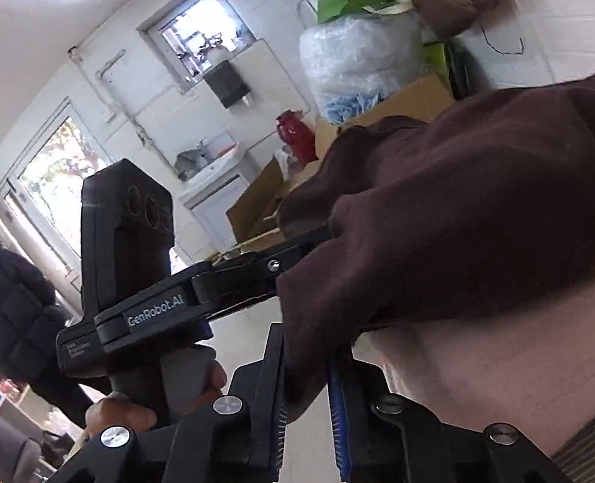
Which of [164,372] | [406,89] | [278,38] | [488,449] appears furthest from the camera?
[278,38]

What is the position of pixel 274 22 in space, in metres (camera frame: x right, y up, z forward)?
(-0.137, 1.257, 1.856)

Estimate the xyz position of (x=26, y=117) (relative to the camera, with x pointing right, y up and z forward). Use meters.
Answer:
(-1.974, 0.879, 2.031)

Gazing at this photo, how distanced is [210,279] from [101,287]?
68 millimetres

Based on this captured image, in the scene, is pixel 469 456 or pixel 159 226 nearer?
pixel 469 456

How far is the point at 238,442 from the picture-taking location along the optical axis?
0.074 metres

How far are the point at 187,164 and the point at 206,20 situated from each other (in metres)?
0.904

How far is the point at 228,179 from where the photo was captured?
6.461 feet

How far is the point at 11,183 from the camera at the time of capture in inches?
88.28

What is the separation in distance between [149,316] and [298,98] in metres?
2.083

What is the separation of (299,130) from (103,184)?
5.333ft

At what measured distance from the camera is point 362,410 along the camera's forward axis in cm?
8.1

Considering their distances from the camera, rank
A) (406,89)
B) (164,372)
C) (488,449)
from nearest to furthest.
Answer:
(488,449)
(164,372)
(406,89)

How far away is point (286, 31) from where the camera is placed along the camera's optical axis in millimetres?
1879

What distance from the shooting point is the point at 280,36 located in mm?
1893

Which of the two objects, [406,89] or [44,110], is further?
[44,110]

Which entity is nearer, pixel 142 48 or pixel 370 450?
pixel 370 450

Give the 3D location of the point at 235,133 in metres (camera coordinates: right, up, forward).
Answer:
(-0.377, 0.652, 2.141)

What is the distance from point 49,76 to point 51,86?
0.235 feet

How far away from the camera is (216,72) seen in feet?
6.492

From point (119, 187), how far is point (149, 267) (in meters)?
0.050

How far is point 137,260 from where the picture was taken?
0.642 feet

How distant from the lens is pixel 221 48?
1958mm
